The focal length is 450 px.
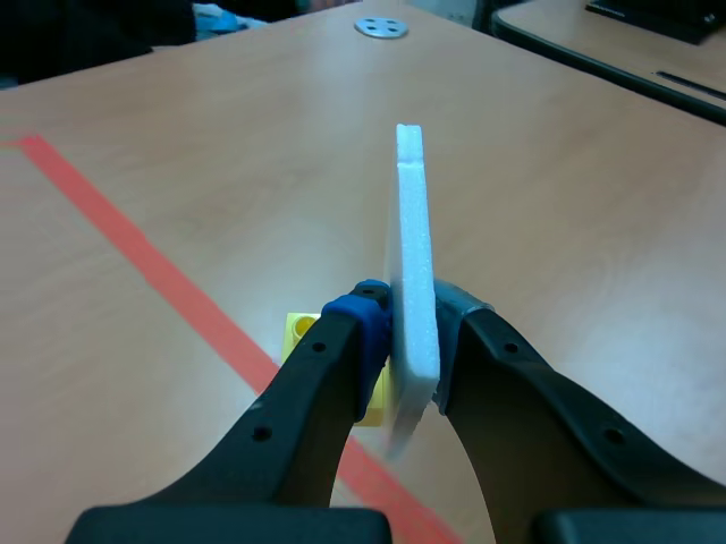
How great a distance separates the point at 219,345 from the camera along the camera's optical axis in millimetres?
261

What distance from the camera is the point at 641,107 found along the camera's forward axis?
52.2 centimetres

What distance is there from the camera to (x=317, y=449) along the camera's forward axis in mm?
79

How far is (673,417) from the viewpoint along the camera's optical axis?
0.257m

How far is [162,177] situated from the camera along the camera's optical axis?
1.161 ft

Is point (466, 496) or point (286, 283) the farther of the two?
point (286, 283)

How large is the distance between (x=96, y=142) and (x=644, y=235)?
466 mm

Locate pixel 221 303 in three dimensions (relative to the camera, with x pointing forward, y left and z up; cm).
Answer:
(28.0, 9.1, -1.4)

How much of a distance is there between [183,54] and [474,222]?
0.380 meters

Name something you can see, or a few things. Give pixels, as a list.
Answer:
- small yellow block [298,334]

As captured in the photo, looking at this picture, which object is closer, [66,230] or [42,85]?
[66,230]

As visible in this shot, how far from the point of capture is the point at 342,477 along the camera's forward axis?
0.716 feet

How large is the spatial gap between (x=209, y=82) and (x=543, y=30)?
51.4 centimetres

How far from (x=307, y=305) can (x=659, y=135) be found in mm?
446

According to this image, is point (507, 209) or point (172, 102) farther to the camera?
point (172, 102)

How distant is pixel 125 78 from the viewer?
1.466 feet

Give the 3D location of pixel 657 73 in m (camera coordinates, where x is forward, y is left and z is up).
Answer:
(0.604, -0.398, 0.285)

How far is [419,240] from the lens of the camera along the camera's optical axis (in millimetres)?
109
